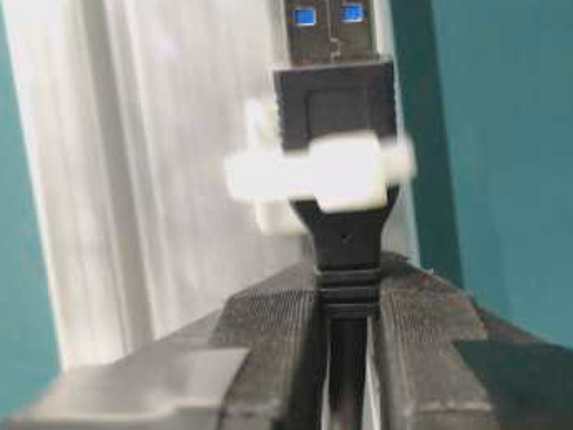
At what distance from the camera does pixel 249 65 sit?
19.6 cm

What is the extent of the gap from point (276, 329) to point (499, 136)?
0.321 feet

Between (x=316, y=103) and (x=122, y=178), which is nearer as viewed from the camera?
(x=316, y=103)

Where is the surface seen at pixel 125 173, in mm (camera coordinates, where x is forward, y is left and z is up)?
(194, 28, 7)

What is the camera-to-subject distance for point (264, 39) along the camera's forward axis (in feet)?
0.642

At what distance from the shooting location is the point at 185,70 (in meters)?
0.193

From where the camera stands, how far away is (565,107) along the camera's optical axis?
19.7 centimetres

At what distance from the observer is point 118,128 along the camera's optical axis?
0.194 metres

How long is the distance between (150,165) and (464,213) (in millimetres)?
58

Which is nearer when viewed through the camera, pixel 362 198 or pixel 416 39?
pixel 362 198

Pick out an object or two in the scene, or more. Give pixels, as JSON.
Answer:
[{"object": "whitish ring", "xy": [316, 170]}]

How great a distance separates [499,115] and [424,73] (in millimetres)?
16

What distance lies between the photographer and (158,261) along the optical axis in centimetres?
19.6

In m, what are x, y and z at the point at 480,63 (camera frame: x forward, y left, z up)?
(0.196, -0.035, 0.028)

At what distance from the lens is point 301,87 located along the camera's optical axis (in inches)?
5.29

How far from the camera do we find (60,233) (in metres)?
0.195
